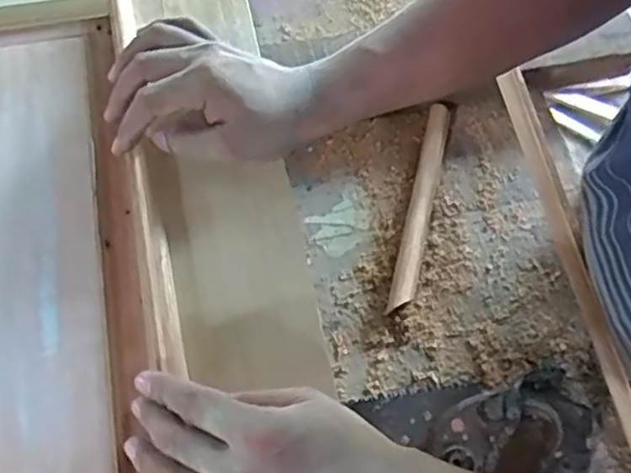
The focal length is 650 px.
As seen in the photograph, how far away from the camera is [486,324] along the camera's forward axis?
0.573 metres

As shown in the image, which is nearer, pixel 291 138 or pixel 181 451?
pixel 181 451

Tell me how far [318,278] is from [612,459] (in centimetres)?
28.0

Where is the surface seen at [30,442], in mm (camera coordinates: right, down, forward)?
(-184, 133, 413)

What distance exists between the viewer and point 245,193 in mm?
483

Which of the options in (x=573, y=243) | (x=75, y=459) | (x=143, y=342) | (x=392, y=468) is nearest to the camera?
(x=392, y=468)

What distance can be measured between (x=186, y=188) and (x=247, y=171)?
0.048 metres

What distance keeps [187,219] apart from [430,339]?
0.235 meters

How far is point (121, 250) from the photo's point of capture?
48.3cm

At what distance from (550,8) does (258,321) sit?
0.305 m

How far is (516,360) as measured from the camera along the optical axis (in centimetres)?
56.1

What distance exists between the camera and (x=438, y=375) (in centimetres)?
55.2

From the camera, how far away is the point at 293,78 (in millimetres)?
470

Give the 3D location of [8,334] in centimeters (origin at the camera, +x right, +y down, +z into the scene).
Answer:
(-21.3, 6.8, 44.3)

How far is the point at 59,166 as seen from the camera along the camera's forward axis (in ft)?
1.658

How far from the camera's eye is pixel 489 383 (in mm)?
553

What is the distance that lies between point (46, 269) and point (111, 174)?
9.0 centimetres

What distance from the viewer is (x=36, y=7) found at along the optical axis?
0.561 metres

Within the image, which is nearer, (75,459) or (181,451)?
(181,451)

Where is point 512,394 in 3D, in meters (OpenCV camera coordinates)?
(0.154, 0.124, 0.514)

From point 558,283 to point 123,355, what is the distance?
15.07 inches

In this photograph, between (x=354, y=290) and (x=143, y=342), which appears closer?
(x=143, y=342)

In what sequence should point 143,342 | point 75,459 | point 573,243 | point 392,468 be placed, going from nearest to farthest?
point 392,468 → point 75,459 → point 143,342 → point 573,243
